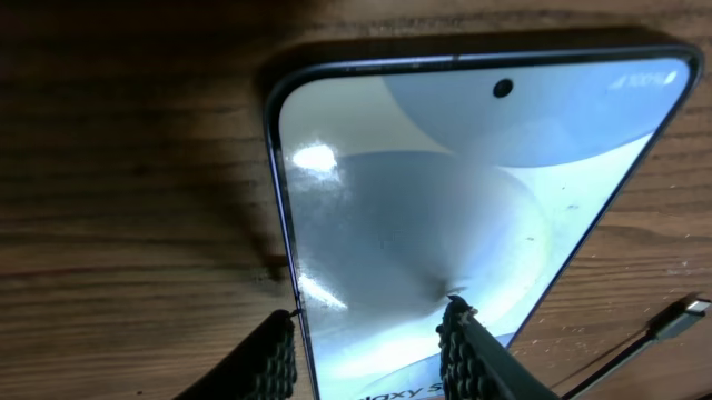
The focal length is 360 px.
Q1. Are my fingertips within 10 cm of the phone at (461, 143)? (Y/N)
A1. Y

